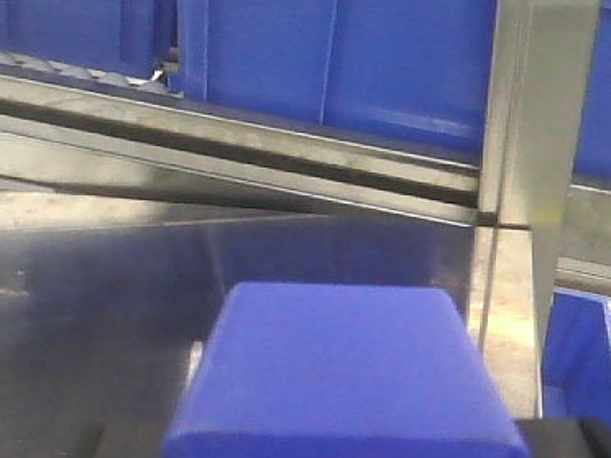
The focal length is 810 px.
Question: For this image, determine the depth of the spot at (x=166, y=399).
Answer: 45.5 cm.

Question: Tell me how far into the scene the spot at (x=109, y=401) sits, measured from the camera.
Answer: 45.6 cm.

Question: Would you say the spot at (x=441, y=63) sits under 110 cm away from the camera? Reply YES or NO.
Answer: YES.

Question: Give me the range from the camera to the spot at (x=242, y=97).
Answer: 68.7 cm.

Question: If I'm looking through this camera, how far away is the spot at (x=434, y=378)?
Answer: 9.7 cm.

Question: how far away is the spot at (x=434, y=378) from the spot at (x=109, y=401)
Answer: 38.8 cm.

